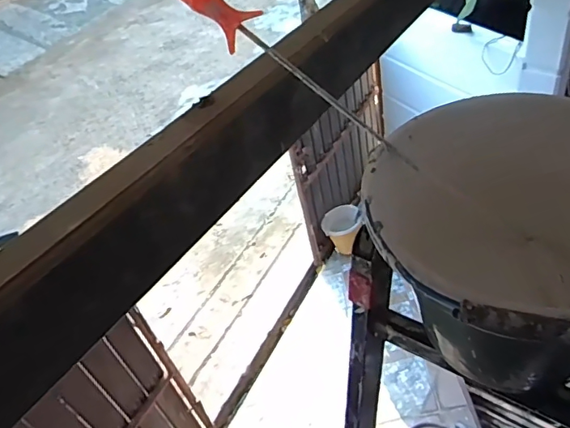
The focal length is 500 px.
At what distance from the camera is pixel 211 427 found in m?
2.665

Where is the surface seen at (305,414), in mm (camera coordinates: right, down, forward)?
(112, 974, 2533)

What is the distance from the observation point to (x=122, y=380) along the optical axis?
210.0 cm

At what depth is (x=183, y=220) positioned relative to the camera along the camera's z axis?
21.45 inches

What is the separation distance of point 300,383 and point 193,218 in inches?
90.88

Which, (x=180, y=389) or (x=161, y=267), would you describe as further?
(x=180, y=389)

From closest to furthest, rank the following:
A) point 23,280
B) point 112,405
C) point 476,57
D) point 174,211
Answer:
1. point 23,280
2. point 174,211
3. point 112,405
4. point 476,57

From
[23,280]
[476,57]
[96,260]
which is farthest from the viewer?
[476,57]

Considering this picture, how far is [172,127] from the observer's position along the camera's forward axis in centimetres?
53.9

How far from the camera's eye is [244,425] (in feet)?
8.774

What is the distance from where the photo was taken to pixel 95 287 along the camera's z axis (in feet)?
1.552

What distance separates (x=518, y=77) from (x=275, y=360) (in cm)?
194.3

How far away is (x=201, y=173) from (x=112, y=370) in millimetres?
1724

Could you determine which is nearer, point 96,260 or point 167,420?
point 96,260

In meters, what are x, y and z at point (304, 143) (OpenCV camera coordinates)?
(0.117, -0.398, 2.773)

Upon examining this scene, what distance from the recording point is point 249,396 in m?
2.821

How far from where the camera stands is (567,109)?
0.489 meters

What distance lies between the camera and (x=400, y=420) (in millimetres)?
2309

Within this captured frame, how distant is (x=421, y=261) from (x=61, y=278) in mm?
380

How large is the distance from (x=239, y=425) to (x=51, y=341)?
2.434 metres

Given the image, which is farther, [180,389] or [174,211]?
[180,389]

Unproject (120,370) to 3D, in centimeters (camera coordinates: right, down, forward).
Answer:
(-62.7, 59.7, 208.7)

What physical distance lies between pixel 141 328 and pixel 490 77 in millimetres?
1912
